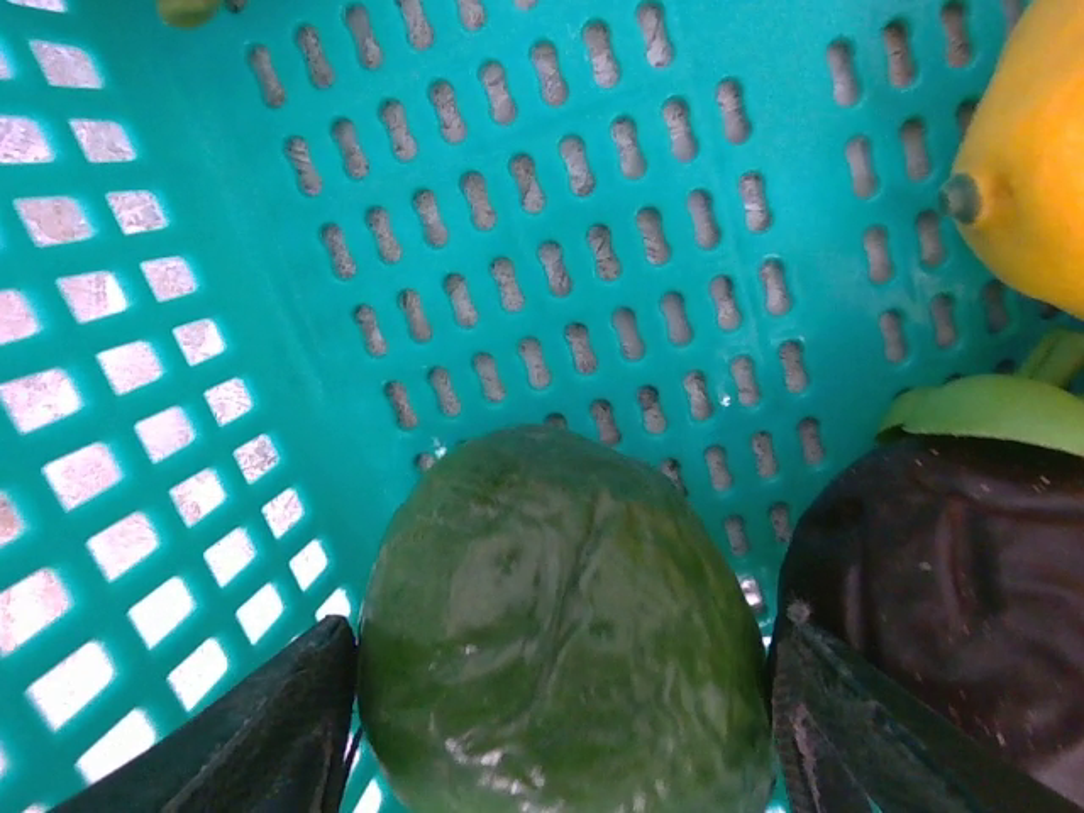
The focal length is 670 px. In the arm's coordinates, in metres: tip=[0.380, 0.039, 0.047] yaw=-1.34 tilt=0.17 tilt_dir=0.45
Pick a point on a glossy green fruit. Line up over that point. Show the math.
Glossy green fruit: pixel (568, 644)
Spot straight below the gripper: (562, 649)
Gap right in the picture ≈ 0.001 m
Gap up in the picture ≈ 0.008 m
Picture right, in the arm's axes = (cos(yaw), sin(yaw)) = (cos(-1.34), sin(-1.34)) = (0.229, -0.973)
Picture up, in the arm's axes = (-sin(yaw), cos(yaw)) = (0.973, 0.229)
Move = gap right * picture right + gap up * picture up = 0.001 * (0.229, -0.973) + 0.008 * (0.973, 0.229) = (0.008, 0.001) m
Target = tip + move = (0.380, 0.039) + (0.008, 0.001) = (0.388, 0.040) m
Length of the move = sqrt(0.008^2 + 0.001^2) = 0.008 m
Lined up already (within 0.02 m)? 0.008 < 0.02, so yes
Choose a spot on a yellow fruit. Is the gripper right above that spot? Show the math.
Yellow fruit: pixel (1025, 170)
Spot straight below the gripper: (562, 649)
Gap right in the picture ≈ 0.059 m
Gap up in the picture ≈ 0.064 m
Picture right, in the arm's axes = (cos(yaw), sin(yaw)) = (cos(-1.34), sin(-1.34)) = (0.229, -0.973)
Picture up, in the arm's axes = (-sin(yaw), cos(yaw)) = (0.973, 0.229)
Move = gap right * picture right + gap up * picture up = 0.059 * (0.229, -0.973) + 0.064 * (0.973, 0.229) = (0.076, -0.043) m
Target = tip + move = (0.380, 0.039) + (0.076, -0.043) = (0.456, -0.004) m
Length of the move = sqrt(0.076^2 + (-0.043)^2) = 0.087 m
Lined up (within 0.02 m)? 0.087 >= 0.02, so no
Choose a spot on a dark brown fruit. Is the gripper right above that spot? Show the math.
Dark brown fruit: pixel (949, 576)
Spot straight below the gripper: (562, 649)
Gap right in the picture ≈ 0.050 m
Gap up in the picture ≈ 0.015 m
Picture right, in the arm's axes = (cos(yaw), sin(yaw)) = (cos(-1.34), sin(-1.34)) = (0.229, -0.973)
Picture up, in the arm's axes = (-sin(yaw), cos(yaw)) = (0.973, 0.229)
Move = gap right * picture right + gap up * picture up = 0.050 * (0.229, -0.973) + 0.015 * (0.973, 0.229) = (0.026, -0.045) m
Target = tip + move = (0.380, 0.039) + (0.026, -0.045) = (0.406, -0.006) m
Length of the move = sqrt(0.026^2 + (-0.045)^2) = 0.052 m
Lined up (within 0.02 m)? 0.052 >= 0.02, so no
